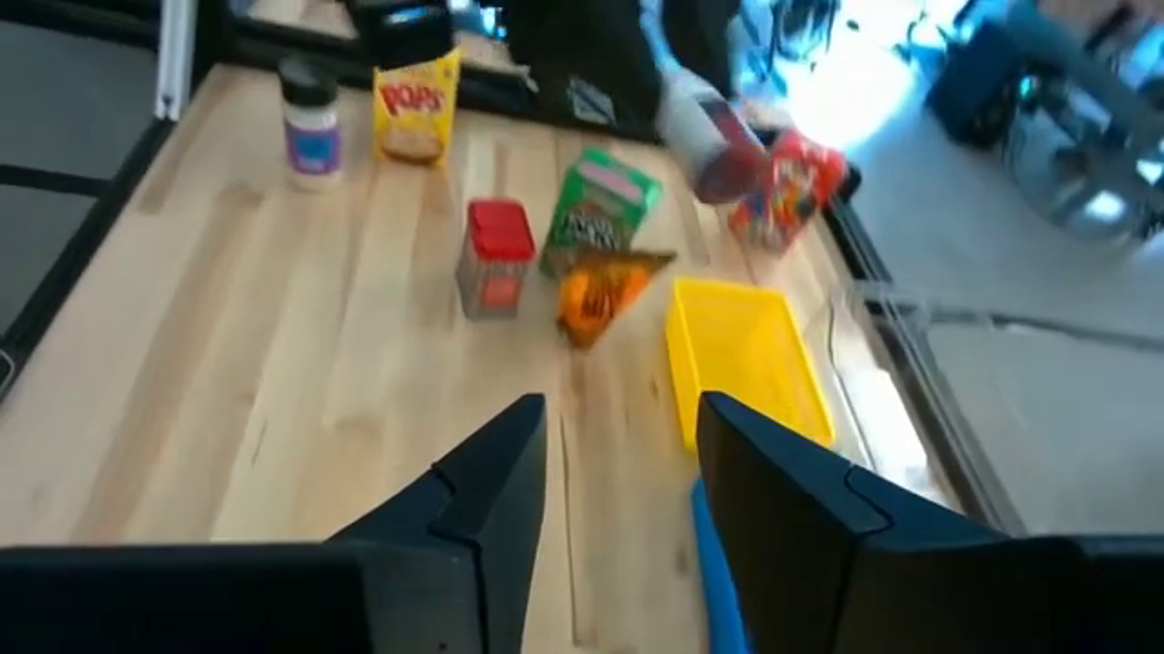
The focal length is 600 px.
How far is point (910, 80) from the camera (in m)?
3.380
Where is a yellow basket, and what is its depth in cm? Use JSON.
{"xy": [737, 353], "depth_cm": 55.9}
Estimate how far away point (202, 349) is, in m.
0.423
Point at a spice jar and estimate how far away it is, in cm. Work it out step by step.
Location: (499, 238)
Edges: (495, 200), (495, 317)
Span in the image = 317 − 200 = 117 px
Real span ≈ 9.6 cm
Distance = focal length × real span / span in the image = 600 × 9.6 / 117 = 49.2 cm
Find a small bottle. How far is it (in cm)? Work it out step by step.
Location: (310, 88)
Edges: (306, 62), (318, 189)
Span in the image = √((318 − 306)² + (189 − 62)²) = 128 px
Real span ≈ 11.0 cm
Distance = focal length × real span / span in the image = 600 × 11.0 / 128 = 51.6 cm
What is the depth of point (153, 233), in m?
0.472
